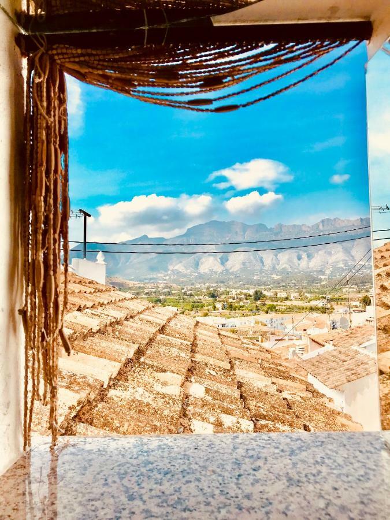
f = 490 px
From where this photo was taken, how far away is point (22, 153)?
Approximately 118.7 cm.
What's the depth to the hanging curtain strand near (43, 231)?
The camera is 118.6 cm from the hanging curtain strand near (43, 231).
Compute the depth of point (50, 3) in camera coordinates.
About 118.6 cm from the camera.
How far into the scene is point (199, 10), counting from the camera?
I'd say 120.3 cm.
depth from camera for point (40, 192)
Its depth is about 117.5 cm.
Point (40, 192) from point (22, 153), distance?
About 10.8 cm apart.
